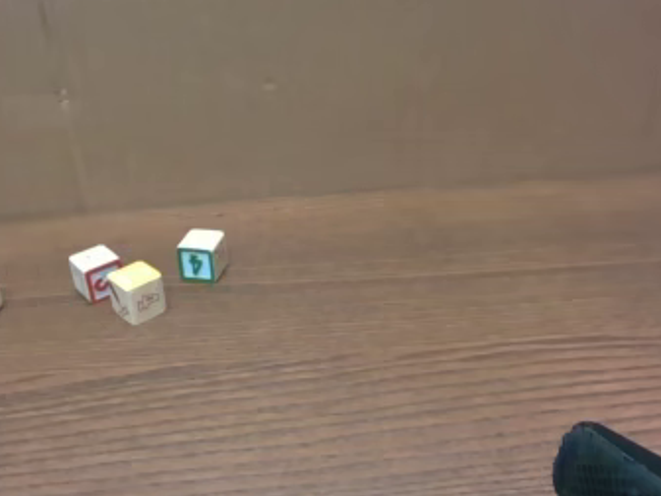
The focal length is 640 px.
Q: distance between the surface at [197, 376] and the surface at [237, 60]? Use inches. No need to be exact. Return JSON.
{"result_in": 12}

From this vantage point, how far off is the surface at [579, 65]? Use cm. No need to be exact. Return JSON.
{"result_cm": 61}

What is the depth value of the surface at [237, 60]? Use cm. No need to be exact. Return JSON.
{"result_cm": 57}

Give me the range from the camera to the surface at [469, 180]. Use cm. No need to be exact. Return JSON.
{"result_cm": 65}

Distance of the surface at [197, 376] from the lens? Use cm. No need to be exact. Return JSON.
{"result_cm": 40}

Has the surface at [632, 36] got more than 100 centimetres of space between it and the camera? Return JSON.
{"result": false}

